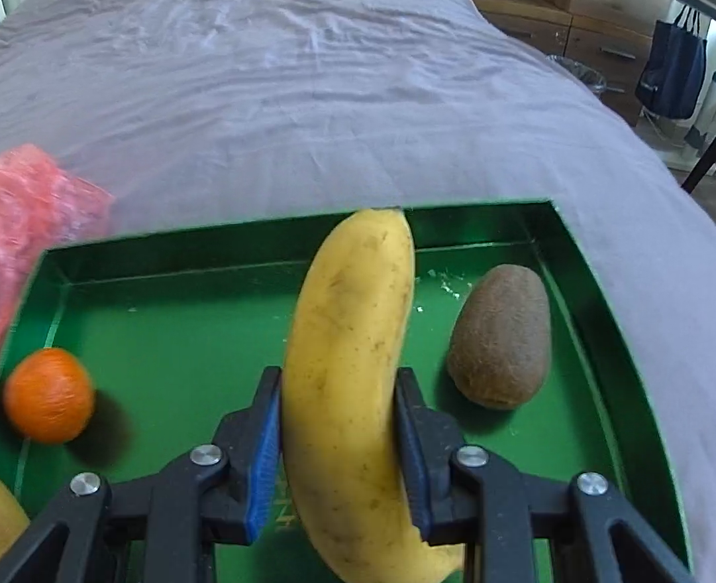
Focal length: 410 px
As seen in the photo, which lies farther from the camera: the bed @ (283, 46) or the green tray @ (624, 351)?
bed
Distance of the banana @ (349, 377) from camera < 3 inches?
No.
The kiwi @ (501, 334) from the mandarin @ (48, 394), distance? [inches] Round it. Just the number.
8
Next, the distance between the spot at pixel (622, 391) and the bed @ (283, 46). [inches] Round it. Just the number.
19
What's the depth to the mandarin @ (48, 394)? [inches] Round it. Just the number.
5
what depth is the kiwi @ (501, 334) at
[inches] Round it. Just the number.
6
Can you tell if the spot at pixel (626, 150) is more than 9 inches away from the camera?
Yes.
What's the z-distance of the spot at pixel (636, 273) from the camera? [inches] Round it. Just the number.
8
